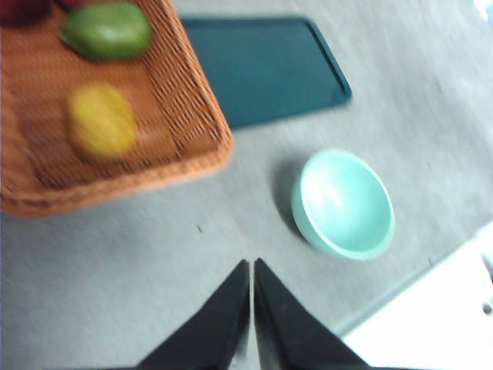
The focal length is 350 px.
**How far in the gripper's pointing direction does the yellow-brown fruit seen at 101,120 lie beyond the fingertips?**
Approx. 18.2 centimeters.

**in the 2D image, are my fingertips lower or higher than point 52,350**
Higher.

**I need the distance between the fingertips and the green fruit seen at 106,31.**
Approx. 29.5 centimeters.

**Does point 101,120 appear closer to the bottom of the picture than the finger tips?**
No.

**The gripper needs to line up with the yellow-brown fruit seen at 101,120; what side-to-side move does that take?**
12.4 centimeters to the left.

